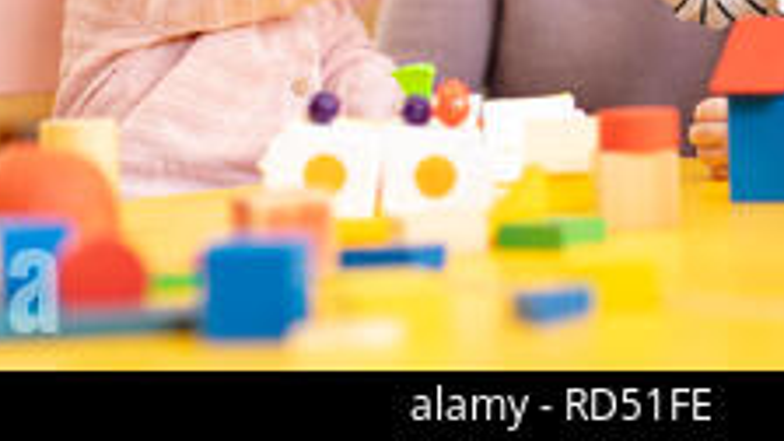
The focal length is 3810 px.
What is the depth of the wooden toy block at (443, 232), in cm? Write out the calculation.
Endpoints: (400, 231), (489, 231)
True size ≈ 3.7 cm
Size in the image = 489 − 400 = 89 px
Depth = focal length × true size ÷ size in the image = 3810 × 3.7 ÷ 89 = 158.4 cm
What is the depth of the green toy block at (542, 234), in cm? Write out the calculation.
Endpoints: (492, 236), (606, 232)
True size ≈ 4.7 cm
Size in the image = √((606 − 492)² + (236 − 232)²) = 114 px
Depth = focal length × true size ÷ size in the image = 3810 × 4.7 ÷ 114 = 157.1 cm
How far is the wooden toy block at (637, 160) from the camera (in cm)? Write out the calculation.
Endpoints: (637, 106), (637, 230)
True size ≈ 5.4 cm
Size in the image = 230 − 106 = 124 px
Depth = focal length × true size ÷ size in the image = 3810 × 5.4 ÷ 124 = 165.9 cm
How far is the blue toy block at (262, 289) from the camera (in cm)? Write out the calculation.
Endpoints: (201, 289), (311, 289)
True size ≈ 4.1 cm
Size in the image = 311 − 201 = 110 px
Depth = focal length × true size ÷ size in the image = 3810 × 4.1 ÷ 110 = 142.0 cm
